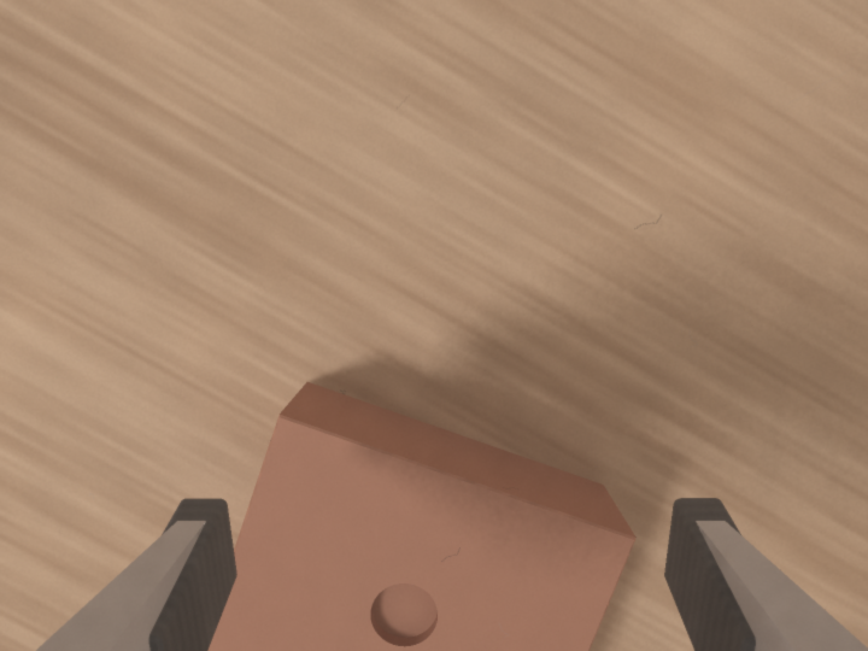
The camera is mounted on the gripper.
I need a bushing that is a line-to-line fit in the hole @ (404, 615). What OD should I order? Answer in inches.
roughly 0.6 inches
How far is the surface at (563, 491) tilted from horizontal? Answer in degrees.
roughly 90°
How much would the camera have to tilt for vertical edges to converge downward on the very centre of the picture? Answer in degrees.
roughly 8°
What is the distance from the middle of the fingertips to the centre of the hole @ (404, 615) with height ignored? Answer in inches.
roughly 1.5 inches
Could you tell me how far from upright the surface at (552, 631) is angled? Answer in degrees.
roughly 90°
